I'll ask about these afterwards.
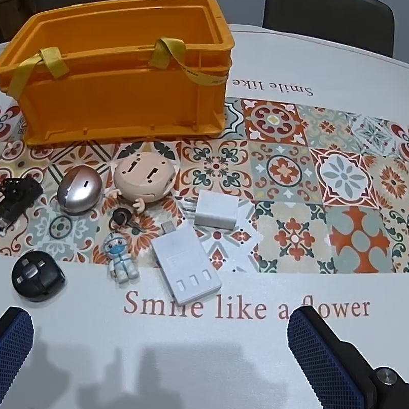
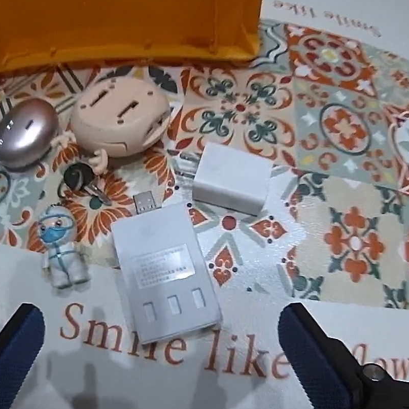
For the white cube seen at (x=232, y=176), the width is 0.046 m.
